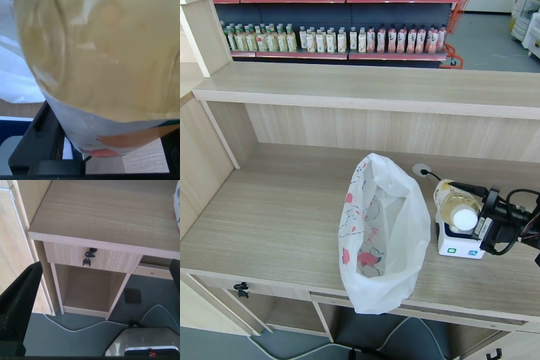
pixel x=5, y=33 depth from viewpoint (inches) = 9
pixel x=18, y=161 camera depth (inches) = 3
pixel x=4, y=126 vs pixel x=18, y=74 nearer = pixel x=4, y=126
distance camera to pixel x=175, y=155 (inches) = 3
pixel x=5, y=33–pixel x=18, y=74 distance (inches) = 3
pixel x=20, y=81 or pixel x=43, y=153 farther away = pixel x=20, y=81
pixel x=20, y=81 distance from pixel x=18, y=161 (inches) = 5
